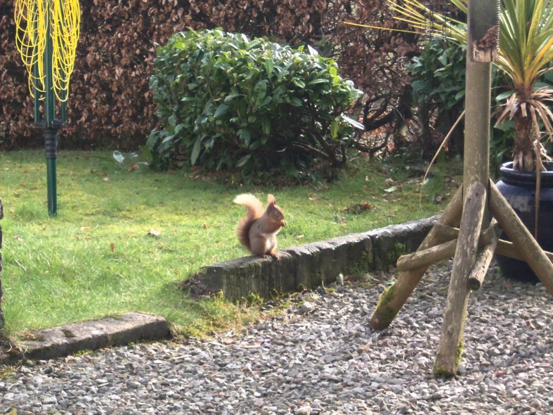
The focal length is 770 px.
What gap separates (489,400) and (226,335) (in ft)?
5.13

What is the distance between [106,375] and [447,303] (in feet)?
5.70

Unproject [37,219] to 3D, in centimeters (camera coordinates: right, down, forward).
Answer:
(-201, 10, 644)

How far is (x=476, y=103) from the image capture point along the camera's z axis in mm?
4152

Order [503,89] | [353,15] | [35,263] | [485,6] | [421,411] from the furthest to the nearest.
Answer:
[353,15] → [503,89] → [35,263] → [485,6] → [421,411]

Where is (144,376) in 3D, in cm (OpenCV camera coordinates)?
(-64, 82, 375)

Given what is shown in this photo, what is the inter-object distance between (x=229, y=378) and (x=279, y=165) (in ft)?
14.2

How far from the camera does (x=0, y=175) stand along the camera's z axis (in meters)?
8.34

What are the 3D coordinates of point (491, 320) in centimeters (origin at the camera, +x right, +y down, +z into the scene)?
(129, 68, 461)

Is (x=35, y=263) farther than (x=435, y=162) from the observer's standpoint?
No

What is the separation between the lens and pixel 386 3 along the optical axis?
856 cm

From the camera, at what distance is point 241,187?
7652 millimetres

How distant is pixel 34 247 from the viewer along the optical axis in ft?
17.6

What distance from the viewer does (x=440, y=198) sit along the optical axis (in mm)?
7355

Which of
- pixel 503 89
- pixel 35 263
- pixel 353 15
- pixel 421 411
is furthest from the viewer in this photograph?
pixel 353 15

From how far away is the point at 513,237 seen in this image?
4.29m

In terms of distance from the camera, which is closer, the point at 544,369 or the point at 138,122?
the point at 544,369

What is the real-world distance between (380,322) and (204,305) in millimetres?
1052

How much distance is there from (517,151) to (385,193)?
2344mm

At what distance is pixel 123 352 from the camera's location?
3998mm

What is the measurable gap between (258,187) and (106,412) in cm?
448

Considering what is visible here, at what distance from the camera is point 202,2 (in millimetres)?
9234

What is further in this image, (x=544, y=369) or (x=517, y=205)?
(x=517, y=205)
